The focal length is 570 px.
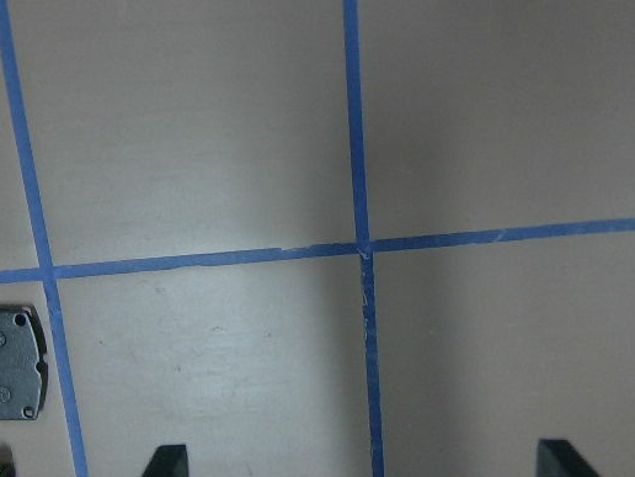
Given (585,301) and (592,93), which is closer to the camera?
(592,93)

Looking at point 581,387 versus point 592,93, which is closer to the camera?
point 592,93

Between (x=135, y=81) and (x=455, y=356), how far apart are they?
32.0 centimetres

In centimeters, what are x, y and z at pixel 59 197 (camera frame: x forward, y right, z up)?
(42.1, -19.0, 3.0)

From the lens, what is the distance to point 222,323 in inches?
17.44

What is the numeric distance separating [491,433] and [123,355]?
0.999 feet

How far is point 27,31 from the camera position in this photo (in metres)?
0.398

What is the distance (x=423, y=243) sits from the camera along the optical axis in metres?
0.438

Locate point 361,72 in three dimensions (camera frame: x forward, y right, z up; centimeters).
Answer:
(41.3, 3.1, 11.9)

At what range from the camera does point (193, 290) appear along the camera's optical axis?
17.22 inches

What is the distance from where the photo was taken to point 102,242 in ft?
1.403

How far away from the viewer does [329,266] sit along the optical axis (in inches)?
17.25

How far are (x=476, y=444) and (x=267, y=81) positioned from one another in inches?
13.15

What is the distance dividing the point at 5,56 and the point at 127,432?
0.972 ft

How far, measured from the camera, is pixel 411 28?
408mm

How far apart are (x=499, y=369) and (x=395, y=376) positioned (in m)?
0.084

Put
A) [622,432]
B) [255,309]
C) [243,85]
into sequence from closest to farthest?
[243,85]
[255,309]
[622,432]

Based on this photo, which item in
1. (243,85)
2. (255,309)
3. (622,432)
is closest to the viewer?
(243,85)

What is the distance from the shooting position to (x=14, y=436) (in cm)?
45.3

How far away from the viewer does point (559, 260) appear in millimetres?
444

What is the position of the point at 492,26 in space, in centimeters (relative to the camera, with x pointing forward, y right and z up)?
(41.0, 12.5, 15.1)

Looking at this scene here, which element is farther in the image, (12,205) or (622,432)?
(622,432)

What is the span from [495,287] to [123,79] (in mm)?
318
